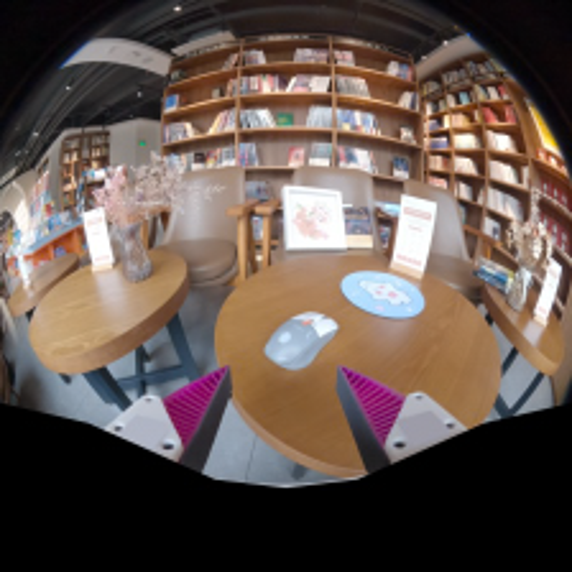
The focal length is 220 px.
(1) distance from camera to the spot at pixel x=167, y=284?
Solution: approx. 482 millimetres
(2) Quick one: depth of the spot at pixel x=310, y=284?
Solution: approx. 505 millimetres
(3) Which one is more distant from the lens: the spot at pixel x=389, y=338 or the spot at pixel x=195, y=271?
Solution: the spot at pixel x=195, y=271
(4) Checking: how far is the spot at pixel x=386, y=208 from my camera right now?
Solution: approx. 822 millimetres
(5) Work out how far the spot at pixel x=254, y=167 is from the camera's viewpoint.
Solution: approx. 1826 millimetres
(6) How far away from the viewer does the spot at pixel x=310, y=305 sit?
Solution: approx. 431 millimetres
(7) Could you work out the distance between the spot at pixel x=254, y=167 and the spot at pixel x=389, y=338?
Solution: approx. 1942 millimetres
